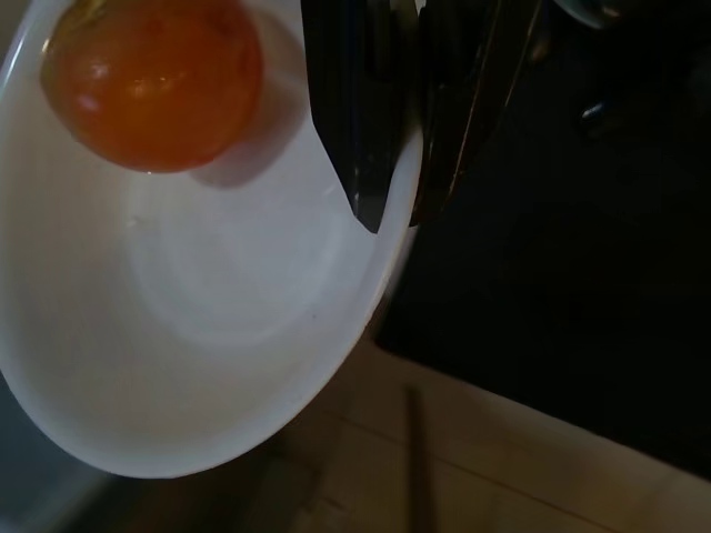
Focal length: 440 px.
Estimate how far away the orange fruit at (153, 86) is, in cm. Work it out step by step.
Actual size ≈ 5.7 cm
Opposite edges: (41, 86), (262, 86)
Size in the image = 262 − 41 = 221 px
Distance from the camera = focal length × actual size / size in the image = 440 × 5.7 / 221 = 11.3 cm
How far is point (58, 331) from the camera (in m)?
0.14
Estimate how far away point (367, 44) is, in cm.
6.1
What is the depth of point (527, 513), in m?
0.83
